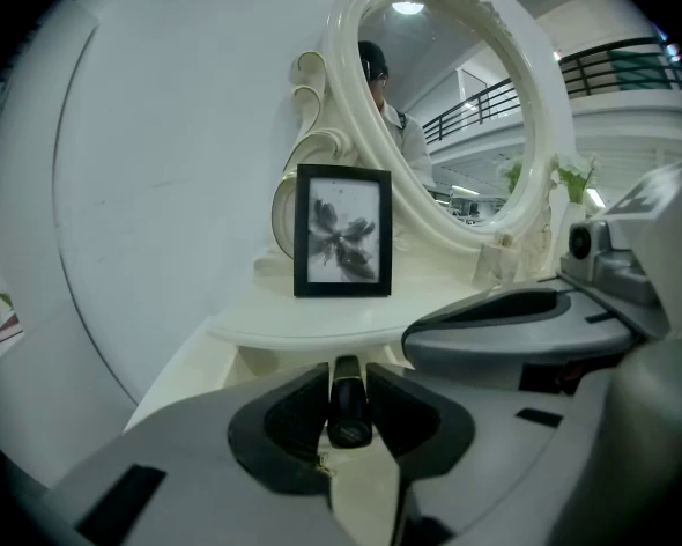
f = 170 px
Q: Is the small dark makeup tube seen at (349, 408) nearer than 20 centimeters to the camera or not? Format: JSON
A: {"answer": true}
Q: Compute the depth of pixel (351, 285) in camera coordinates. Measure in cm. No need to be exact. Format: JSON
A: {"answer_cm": 20}
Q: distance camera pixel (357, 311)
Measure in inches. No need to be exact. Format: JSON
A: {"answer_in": 7}
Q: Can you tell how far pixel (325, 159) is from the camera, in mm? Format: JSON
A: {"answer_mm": 208}
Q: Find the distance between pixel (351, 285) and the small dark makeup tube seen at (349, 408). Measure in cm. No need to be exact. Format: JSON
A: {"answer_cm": 13}
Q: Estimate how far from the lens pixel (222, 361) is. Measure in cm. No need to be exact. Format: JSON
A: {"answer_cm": 13}
